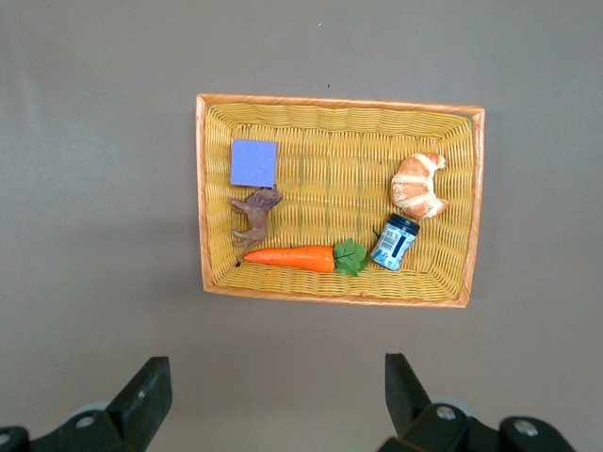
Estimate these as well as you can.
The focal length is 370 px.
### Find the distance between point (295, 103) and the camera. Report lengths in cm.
48.2 centimeters

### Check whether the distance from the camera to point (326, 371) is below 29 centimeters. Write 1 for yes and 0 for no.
0

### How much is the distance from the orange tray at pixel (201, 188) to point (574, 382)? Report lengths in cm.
68.3 centimeters

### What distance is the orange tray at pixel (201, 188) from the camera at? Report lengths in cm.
50.6 centimeters

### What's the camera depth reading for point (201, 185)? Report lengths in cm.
50.5 centimeters

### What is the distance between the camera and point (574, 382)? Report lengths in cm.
60.8 centimeters

